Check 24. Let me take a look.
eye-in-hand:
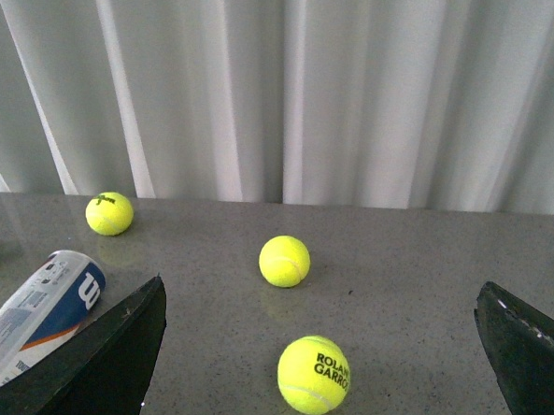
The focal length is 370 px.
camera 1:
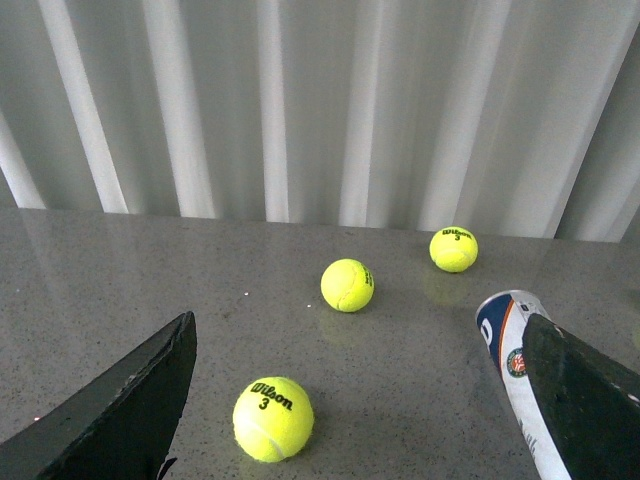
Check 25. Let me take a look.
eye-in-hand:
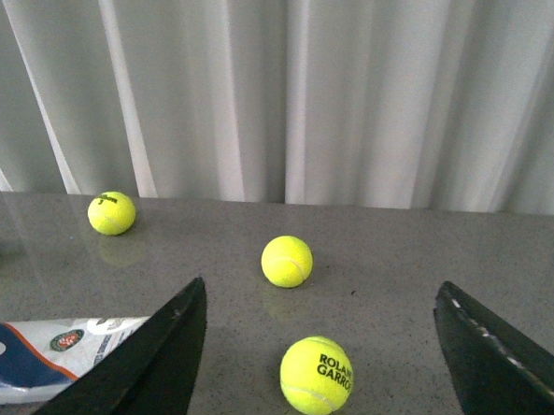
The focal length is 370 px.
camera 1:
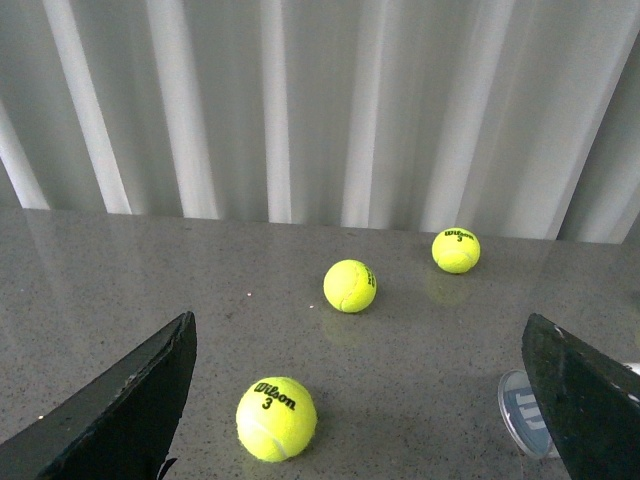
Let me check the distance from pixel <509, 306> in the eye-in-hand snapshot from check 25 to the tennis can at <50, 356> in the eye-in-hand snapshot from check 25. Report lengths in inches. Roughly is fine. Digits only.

21

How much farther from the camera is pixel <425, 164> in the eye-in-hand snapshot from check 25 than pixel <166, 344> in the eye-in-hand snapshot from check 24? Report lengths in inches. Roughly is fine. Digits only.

9

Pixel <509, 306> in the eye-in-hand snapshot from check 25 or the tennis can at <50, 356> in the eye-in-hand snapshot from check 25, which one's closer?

tennis can at <50, 356> in the eye-in-hand snapshot from check 25

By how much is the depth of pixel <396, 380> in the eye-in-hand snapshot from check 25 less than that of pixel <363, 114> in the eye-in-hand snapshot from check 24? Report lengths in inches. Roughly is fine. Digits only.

9

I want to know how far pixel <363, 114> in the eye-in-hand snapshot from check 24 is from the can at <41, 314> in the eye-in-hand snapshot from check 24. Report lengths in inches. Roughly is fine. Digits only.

21

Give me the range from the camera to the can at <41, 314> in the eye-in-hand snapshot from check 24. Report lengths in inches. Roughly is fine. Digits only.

15

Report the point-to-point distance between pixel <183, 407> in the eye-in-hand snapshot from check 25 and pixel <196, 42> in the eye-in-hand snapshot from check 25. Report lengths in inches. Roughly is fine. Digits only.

23

